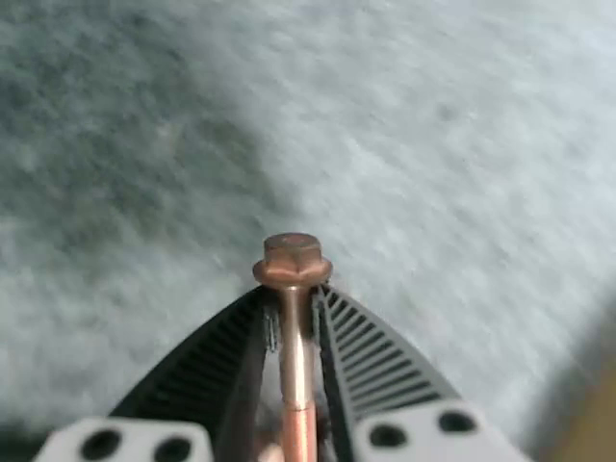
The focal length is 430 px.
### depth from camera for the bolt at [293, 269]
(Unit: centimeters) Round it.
11 cm

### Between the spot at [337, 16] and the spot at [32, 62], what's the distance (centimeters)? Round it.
9 cm

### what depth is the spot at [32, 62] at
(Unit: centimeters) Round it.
11 cm

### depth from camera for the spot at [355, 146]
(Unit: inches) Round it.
6 in

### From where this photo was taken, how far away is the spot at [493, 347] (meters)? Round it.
0.18 m

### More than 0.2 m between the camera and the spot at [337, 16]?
No

